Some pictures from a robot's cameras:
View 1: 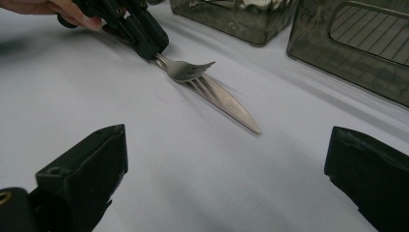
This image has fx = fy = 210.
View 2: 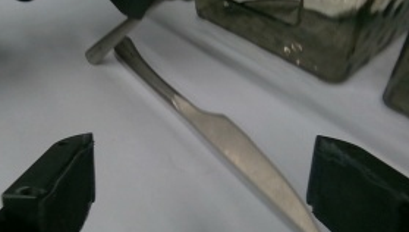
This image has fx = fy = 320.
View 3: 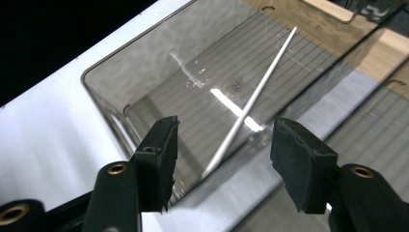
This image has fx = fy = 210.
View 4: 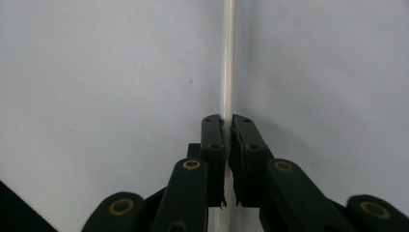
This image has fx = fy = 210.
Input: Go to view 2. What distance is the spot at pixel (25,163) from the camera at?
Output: About 8.3 in
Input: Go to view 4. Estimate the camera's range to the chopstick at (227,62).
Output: About 3.5 in
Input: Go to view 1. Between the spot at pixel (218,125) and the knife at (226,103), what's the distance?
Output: About 0.9 in
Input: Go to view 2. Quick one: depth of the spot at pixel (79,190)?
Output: About 3.2 in
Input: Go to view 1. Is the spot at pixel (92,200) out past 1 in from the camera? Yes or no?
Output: Yes
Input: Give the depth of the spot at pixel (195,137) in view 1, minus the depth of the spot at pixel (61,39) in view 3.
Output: -9.4 in
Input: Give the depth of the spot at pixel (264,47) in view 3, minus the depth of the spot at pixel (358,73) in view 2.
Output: 1.8 in
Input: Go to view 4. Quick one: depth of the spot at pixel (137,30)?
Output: About 4.8 in
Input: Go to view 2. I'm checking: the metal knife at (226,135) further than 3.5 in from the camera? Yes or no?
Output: Yes
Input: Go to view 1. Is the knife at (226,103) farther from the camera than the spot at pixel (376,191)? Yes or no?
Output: Yes
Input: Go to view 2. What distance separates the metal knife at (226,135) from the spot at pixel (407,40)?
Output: About 4.2 in
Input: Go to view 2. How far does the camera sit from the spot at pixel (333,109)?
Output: About 8.2 in
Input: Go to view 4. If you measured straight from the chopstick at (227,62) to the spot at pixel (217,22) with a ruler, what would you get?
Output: About 1.7 in
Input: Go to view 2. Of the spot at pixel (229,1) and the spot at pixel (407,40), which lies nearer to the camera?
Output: The spot at pixel (407,40)
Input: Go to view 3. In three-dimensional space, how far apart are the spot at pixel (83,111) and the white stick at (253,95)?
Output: About 9.0 in
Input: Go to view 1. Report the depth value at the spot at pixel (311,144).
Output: About 5.8 in
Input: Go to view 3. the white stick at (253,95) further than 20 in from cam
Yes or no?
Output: No
